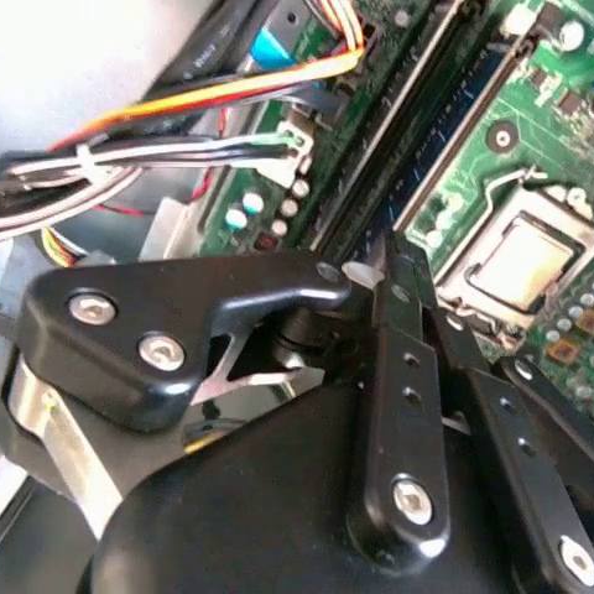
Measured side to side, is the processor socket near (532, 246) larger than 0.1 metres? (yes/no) no
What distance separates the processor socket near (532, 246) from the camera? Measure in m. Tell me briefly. 0.199 metres, roughly.
